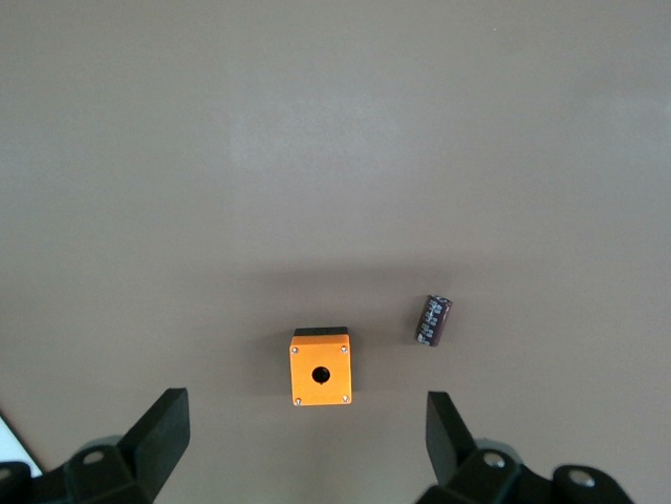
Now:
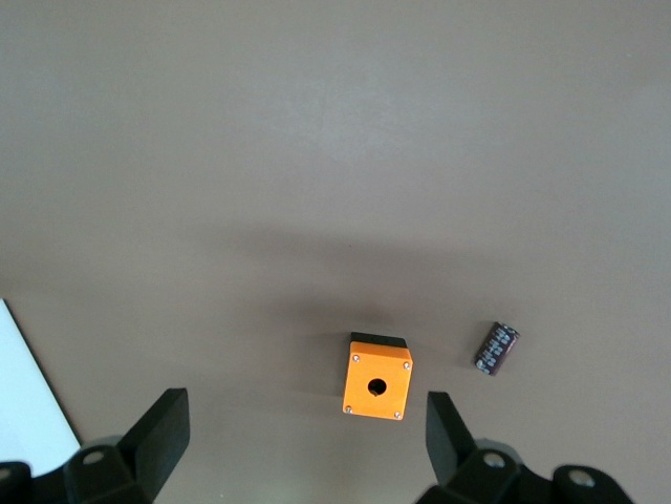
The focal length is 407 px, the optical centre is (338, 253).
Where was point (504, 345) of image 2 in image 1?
[438, 315]
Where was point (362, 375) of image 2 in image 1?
[304, 366]
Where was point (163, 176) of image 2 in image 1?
[91, 212]
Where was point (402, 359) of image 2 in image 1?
[339, 344]
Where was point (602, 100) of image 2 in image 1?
[480, 72]
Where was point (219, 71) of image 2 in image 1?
[126, 107]
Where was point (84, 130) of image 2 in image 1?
[10, 182]
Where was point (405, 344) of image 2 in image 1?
[346, 331]
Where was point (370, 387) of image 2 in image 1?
[315, 377]
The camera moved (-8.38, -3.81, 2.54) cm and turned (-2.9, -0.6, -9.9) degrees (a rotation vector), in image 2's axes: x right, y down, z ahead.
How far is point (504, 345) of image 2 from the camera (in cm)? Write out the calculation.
In image 1: (438, 315)
Lens distortion: small
With the camera's turn undone = (438, 315) rotated by (2.9, 0.6, 9.9) degrees = (431, 311)
Shift in x = 431 - 504 = -73 px
Pixels from centre = 431 - 338 = 93 px
Depth = (focal length * move right - pixels from centre * move ahead) / shift = (407 * (-8.38) - 93 * 2.54) / (-73) = (-3410.66 - 236.22) / (-73) = -3646.88 / (-73) = 50.0 cm
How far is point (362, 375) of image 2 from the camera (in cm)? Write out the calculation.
In image 1: (304, 366)
Lens distortion: small
With the camera's turn undone = (304, 366) rotated by (2.9, 0.6, 9.9) degrees = (292, 337)
Shift in x = 292 - 362 = -70 px
Pixels from centre = 292 - 338 = -46 px
Depth = (focal length * move right - pixels from centre * move ahead) / shift = (407 * (-8.38) - (-46) * 2.54) / (-70) = (-3410.66 - (-116.84)) / (-70) = -3293.82 / (-70) = 47.1 cm
